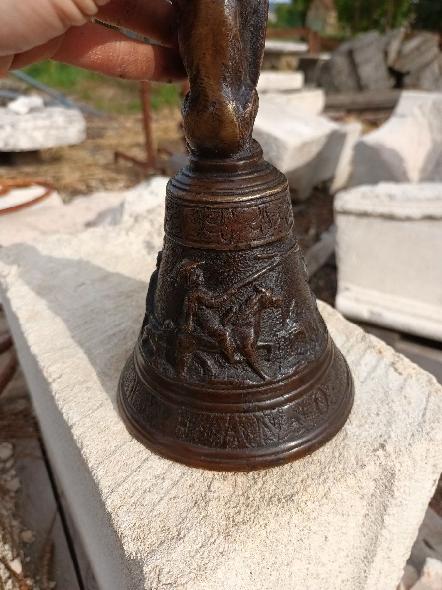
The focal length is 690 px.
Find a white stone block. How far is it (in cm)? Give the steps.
Position in the image: (299, 144)
Edge pixels: (261, 108), (332, 176)
Size in the image = √((332 - 261)² + (176 - 108)²) = 98 px
Real size ≈ 20.0 cm
Distance from the camera = focal length × real size / size in the image = 690 × 20.0 / 98 = 140.8 cm
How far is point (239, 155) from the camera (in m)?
0.573
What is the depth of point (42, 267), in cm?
80.5
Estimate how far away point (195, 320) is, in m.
0.588
